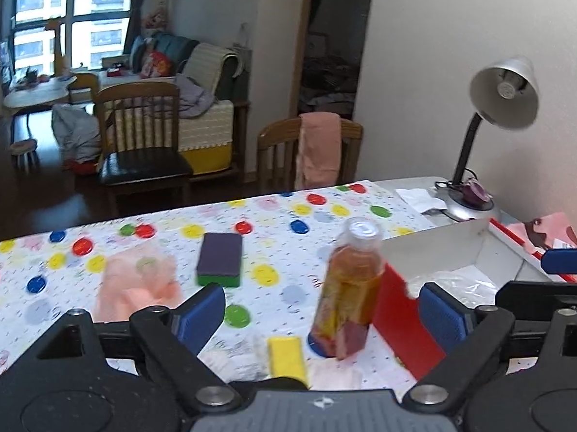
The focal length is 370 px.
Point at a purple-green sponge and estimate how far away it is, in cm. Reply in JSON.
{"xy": [220, 258], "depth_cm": 55.0}
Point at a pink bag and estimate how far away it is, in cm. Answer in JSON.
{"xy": [555, 237], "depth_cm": 75.1}
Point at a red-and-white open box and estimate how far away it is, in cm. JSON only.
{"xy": [453, 262], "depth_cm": 62.2}
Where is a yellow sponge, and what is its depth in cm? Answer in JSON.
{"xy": [286, 356], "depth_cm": 41.2}
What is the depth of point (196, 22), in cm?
289.4
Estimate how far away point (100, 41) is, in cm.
372.4
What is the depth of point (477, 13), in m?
0.879
